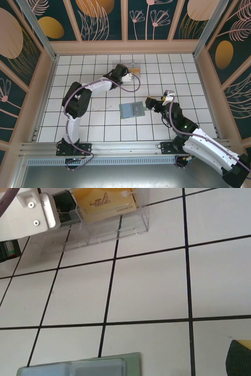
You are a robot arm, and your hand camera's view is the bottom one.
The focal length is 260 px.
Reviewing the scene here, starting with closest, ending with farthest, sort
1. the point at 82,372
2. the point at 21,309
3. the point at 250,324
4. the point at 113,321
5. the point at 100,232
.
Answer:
the point at 250,324 → the point at 82,372 → the point at 113,321 → the point at 21,309 → the point at 100,232

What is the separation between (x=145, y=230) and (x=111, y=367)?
197 millimetres

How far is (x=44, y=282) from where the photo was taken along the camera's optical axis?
1.328ft

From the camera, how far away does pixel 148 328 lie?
29.8cm

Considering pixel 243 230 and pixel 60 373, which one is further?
pixel 243 230

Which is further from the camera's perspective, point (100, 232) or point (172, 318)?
point (100, 232)

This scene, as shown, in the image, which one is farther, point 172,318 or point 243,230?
point 243,230

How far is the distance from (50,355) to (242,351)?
27.6 cm

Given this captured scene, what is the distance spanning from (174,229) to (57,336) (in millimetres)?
211

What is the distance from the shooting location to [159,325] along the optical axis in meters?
0.295

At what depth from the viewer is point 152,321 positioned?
301 mm

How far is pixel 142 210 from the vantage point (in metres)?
0.379

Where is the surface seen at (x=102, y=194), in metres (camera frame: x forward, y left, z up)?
(0.377, 0.033, 0.129)

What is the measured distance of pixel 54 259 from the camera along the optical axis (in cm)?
42.7

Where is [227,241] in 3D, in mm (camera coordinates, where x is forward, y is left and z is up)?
(322, -119, 48)

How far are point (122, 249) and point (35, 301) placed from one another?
5.97 inches

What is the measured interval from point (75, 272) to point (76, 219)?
3.49 inches

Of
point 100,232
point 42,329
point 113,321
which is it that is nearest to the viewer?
point 113,321

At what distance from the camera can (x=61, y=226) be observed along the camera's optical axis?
42.8 centimetres

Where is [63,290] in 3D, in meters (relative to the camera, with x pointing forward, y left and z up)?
(0.380, 0.091, -0.012)

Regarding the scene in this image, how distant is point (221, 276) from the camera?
0.300 meters

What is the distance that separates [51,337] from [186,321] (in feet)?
0.562

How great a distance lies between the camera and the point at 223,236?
32.8cm
